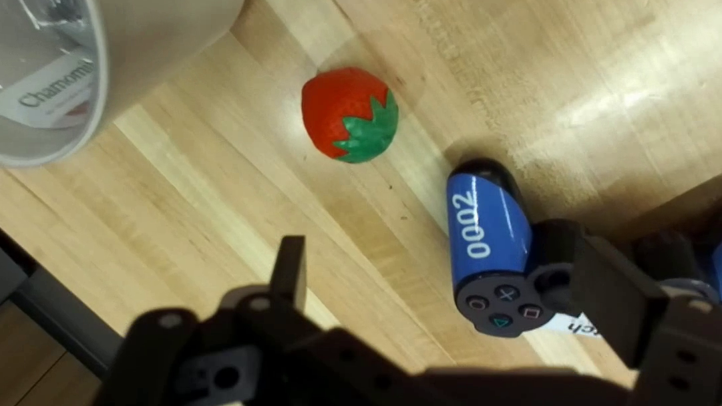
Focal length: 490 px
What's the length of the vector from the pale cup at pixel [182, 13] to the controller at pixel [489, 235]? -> 0.16 m
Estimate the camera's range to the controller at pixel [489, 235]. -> 0.23 m
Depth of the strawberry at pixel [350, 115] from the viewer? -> 0.21 m
